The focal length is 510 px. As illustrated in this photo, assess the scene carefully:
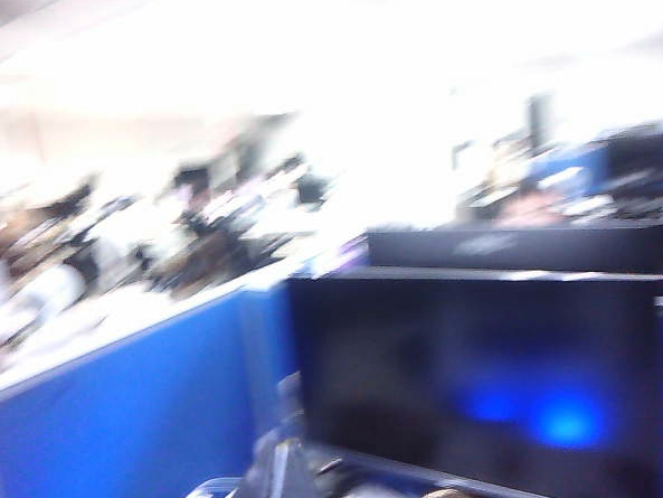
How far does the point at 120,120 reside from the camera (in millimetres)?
4350

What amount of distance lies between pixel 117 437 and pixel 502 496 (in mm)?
616

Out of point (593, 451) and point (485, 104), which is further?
point (485, 104)

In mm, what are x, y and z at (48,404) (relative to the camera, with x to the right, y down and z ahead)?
(-395, 217, 713)

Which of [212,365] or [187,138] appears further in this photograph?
[187,138]

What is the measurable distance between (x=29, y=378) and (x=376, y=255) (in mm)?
714

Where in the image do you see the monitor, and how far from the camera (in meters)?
(479, 383), 0.780 meters

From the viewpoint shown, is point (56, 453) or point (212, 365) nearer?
point (56, 453)

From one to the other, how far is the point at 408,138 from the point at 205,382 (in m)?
3.531

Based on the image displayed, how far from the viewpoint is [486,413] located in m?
0.788

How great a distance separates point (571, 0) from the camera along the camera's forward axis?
359.2cm

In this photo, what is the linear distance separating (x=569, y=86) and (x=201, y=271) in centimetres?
310.4

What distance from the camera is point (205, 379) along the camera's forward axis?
3.107 ft

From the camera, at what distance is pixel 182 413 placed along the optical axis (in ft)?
2.987

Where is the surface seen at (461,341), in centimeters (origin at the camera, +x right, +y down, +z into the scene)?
(19.7, 14.1, 77.5)

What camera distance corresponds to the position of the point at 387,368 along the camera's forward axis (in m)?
0.855

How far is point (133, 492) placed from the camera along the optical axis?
0.834 metres

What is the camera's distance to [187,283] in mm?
3352
